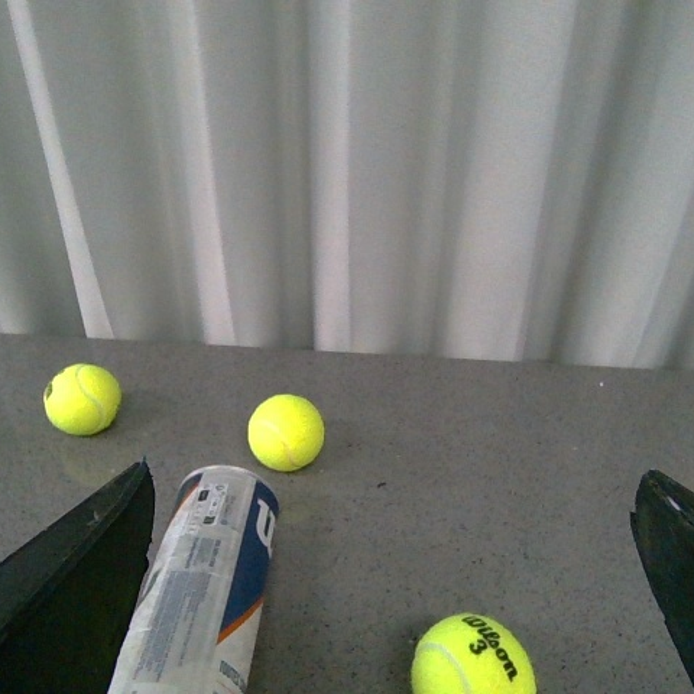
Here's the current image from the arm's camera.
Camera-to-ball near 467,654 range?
307mm
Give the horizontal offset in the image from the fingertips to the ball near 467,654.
62mm right
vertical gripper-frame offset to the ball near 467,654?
223mm down
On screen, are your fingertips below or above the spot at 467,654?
above
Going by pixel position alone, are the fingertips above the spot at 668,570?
yes
